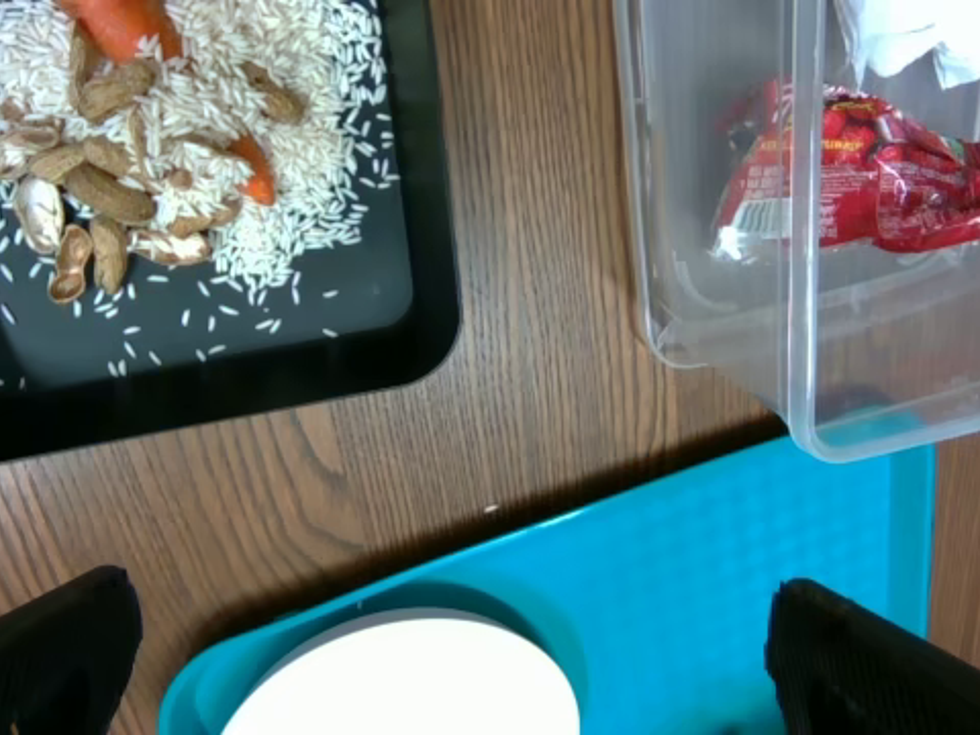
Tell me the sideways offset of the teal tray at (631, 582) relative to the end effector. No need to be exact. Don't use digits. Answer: Right nine centimetres
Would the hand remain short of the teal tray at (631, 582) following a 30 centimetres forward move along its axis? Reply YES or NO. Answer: NO
